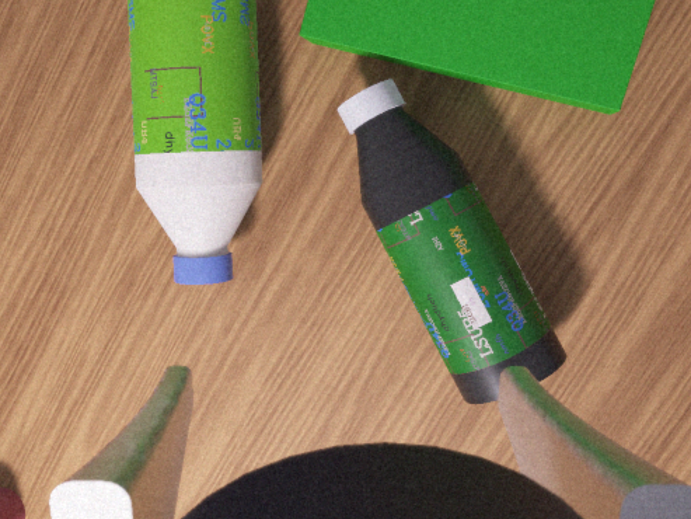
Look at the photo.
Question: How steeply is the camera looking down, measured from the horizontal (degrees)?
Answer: 76

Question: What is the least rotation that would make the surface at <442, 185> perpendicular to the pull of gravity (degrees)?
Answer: 33

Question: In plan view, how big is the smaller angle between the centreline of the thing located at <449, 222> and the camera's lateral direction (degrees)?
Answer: 62

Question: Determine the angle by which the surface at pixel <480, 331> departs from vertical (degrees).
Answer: 87

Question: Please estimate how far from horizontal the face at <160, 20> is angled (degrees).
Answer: 5

